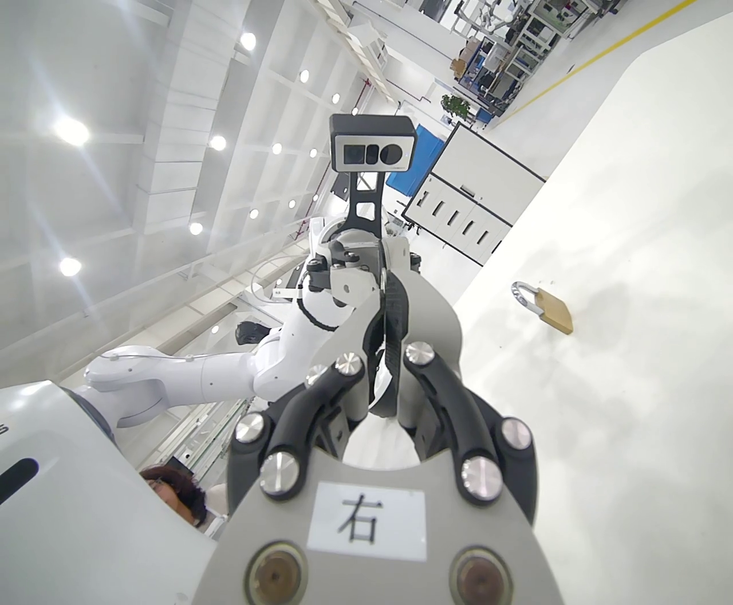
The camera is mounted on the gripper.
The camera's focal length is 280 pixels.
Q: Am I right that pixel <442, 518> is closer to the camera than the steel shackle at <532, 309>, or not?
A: yes
